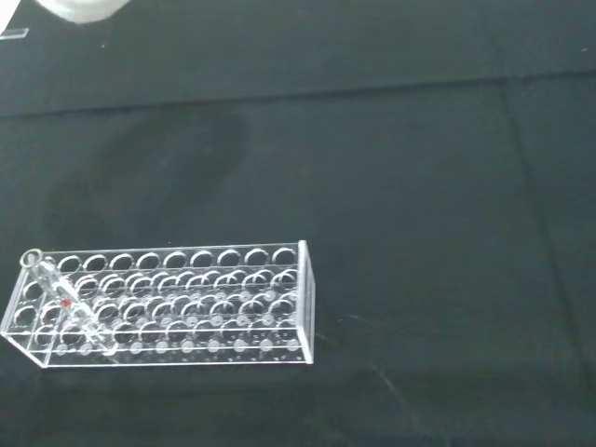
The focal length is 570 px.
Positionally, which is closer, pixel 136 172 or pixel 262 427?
pixel 262 427

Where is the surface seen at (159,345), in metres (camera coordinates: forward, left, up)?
(0.523, 0.129, -0.111)

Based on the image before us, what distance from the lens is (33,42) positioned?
33.23 inches

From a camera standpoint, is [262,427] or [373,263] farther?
[373,263]

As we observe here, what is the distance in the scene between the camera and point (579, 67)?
0.679 meters

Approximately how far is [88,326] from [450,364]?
312 millimetres

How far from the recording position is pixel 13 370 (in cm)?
53.0

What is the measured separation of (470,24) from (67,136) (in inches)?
21.10

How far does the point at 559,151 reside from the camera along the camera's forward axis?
0.608 m

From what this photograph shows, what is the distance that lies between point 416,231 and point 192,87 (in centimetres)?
36.2

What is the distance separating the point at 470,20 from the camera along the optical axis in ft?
2.479

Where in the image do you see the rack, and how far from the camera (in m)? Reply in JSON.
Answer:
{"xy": [206, 312], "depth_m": 0.534}

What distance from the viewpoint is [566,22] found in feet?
2.396

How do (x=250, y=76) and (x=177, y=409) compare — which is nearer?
(x=177, y=409)

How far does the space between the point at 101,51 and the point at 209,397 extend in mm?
545

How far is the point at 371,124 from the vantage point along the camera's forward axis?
66.4 cm

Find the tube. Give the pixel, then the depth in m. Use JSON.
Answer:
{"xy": [64, 302], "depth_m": 0.459}

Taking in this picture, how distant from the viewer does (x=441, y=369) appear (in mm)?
481

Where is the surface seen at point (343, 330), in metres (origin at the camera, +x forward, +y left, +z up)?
(0.513, -0.038, -0.096)
